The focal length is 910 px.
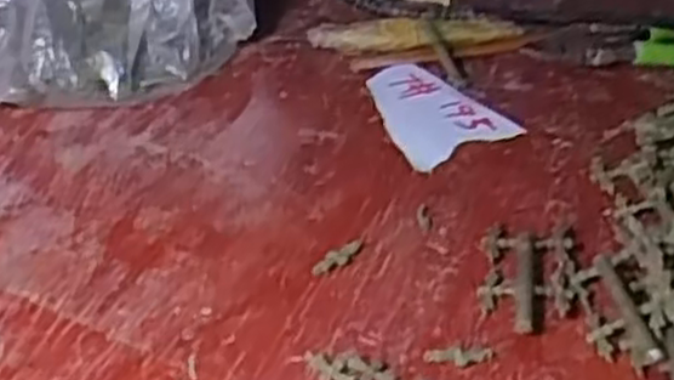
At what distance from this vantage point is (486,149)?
0.378 m

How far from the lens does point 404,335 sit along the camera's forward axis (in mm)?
293

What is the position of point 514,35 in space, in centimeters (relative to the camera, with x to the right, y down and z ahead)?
(8.6, -7.5, 44.5)

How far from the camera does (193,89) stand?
403 millimetres

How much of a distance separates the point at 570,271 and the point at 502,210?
4.1 cm

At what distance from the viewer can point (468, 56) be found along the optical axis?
0.435 metres

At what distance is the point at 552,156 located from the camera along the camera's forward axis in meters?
0.377

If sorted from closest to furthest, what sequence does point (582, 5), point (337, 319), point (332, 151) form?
point (337, 319) → point (332, 151) → point (582, 5)

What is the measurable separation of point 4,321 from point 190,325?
6.0 cm

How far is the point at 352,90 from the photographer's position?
413mm

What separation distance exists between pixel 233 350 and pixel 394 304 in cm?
5.6

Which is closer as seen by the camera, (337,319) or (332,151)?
(337,319)

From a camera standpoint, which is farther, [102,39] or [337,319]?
[102,39]

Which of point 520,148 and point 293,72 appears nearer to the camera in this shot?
point 520,148

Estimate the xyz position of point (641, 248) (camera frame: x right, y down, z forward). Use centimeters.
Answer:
(9.6, 1.8, 29.8)

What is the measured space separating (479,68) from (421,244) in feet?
0.433

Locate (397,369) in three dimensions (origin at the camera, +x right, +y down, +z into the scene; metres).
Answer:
(0.018, 0.054, 0.282)

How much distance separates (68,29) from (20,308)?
13.7cm

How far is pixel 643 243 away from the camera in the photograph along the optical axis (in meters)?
0.298

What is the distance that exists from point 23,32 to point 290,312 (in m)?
0.175

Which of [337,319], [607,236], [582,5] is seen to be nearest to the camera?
[337,319]

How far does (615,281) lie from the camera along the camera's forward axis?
0.300 m

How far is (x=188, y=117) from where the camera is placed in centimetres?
38.7
